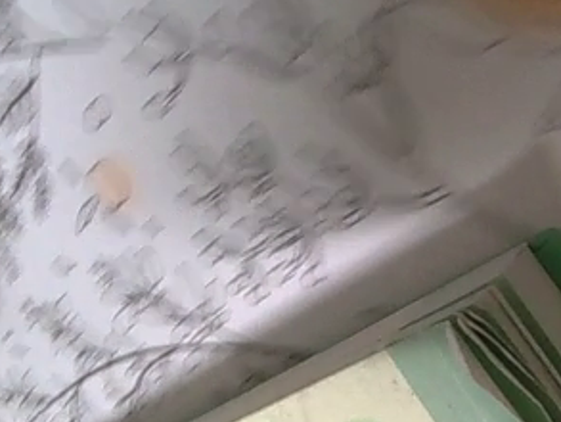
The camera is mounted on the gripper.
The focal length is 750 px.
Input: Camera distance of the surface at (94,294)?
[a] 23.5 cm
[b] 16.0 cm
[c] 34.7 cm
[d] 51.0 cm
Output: b
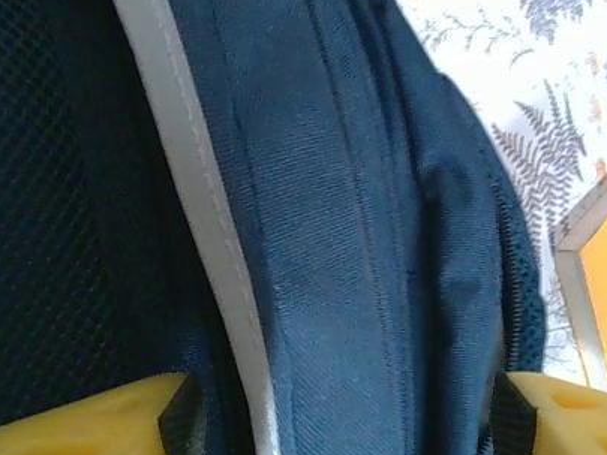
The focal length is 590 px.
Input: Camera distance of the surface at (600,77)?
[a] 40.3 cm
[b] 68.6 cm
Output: a
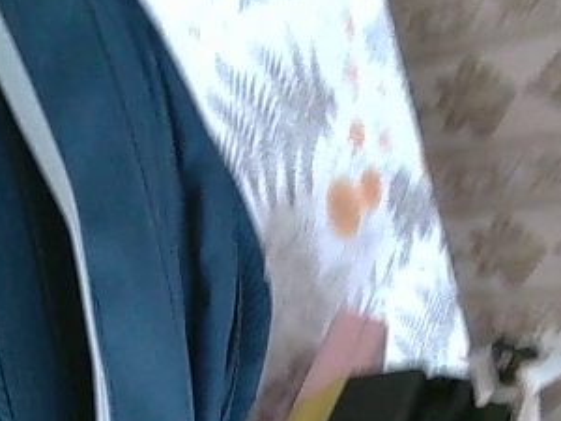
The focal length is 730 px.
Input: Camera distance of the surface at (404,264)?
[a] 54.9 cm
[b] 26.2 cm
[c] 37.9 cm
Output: a
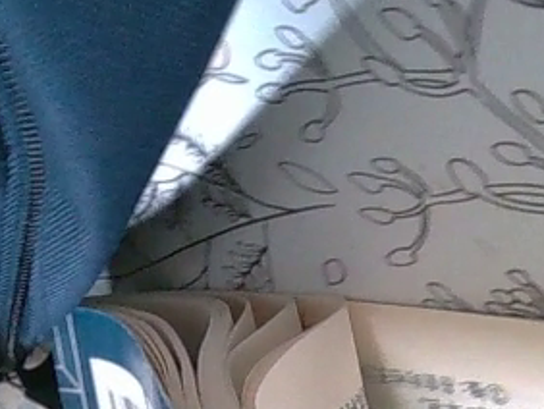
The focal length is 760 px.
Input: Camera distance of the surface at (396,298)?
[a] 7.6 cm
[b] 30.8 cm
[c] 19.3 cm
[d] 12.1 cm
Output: d
